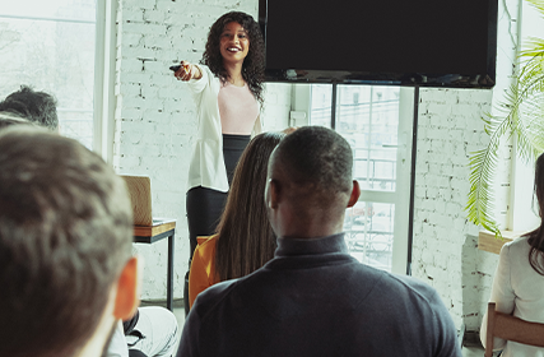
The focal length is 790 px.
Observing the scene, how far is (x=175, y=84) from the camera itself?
17.4 ft

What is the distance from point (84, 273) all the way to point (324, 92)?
5016 millimetres

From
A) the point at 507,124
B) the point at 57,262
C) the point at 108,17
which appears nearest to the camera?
the point at 57,262

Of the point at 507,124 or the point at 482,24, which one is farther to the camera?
the point at 507,124

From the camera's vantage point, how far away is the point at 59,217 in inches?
27.0

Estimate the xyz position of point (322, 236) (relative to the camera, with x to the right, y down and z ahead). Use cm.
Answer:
(11, 12, 165)

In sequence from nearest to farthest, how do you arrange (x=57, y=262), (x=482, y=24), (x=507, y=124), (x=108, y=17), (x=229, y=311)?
(x=57, y=262)
(x=229, y=311)
(x=482, y=24)
(x=507, y=124)
(x=108, y=17)

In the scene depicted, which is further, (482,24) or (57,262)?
(482,24)

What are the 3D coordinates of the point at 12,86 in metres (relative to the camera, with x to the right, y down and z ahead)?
(-1.70, -0.61, 5.46)

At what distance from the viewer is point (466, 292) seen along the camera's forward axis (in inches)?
183

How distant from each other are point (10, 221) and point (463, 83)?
2764mm

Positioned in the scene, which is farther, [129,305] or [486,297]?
[486,297]

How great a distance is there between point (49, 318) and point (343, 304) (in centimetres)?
93

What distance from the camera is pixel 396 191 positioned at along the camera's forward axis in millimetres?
5385

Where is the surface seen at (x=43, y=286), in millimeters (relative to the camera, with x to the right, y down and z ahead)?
(-188, 90, 687)

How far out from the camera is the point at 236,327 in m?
1.59

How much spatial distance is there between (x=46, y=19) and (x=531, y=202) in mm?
3406

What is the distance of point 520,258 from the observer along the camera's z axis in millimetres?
2315

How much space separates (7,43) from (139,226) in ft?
6.59

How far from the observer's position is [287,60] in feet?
11.4

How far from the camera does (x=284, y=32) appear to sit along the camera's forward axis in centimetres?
345

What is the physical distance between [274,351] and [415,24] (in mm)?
2040

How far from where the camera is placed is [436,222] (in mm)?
4821
